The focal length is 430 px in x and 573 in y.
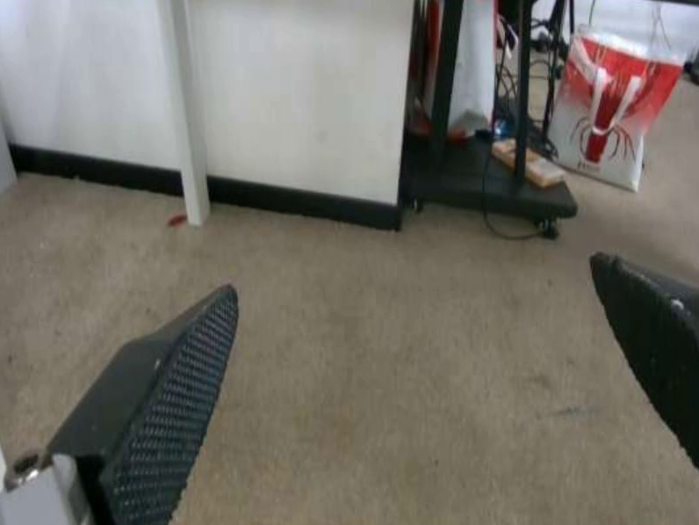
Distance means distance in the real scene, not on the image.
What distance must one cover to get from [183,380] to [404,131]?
0.837 m

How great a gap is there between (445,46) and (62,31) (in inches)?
30.95

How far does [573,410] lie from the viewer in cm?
62.9

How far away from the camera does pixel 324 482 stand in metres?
0.537

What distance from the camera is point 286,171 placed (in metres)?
0.940

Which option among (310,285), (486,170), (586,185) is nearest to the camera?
(310,285)

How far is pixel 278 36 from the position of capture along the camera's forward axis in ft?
2.705

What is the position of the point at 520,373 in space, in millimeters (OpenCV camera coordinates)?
(276, 134, 676)

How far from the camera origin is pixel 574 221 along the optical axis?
1.049m

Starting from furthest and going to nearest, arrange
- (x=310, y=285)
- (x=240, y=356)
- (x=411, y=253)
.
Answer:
(x=411, y=253)
(x=310, y=285)
(x=240, y=356)

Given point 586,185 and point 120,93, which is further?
point 586,185

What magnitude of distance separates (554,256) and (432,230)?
275 millimetres

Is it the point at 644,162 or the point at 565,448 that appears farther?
the point at 644,162

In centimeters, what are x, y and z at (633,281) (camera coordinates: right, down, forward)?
(6.5, 0.3, 9.4)

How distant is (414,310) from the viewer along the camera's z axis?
0.771 meters

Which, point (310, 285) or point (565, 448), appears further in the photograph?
point (310, 285)

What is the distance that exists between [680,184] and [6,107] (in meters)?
1.831

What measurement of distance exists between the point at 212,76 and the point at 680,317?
0.916m

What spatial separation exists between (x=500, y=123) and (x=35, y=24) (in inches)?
44.46

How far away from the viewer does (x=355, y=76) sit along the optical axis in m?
0.834

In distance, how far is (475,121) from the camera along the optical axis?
1.067m

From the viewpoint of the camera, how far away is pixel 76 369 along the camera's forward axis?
646 mm

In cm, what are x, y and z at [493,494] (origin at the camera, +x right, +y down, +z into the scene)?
(18.1, 21.8, 52.9)
